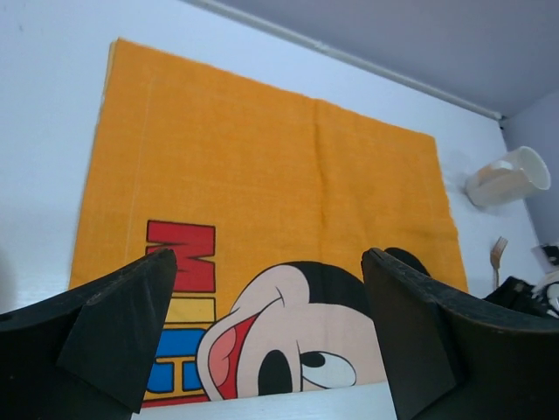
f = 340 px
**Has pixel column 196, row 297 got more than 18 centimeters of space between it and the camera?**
yes

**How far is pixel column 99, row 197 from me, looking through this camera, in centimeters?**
Looks like 35.3 centimeters.

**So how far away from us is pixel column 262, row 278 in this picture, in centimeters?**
It's roughly 40.3 centimeters from the lens.

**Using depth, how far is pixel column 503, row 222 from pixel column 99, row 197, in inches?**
They're about 27.9 inches apart.

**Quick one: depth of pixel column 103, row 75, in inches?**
I'd say 15.9 inches.

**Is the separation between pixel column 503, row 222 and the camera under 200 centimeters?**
yes

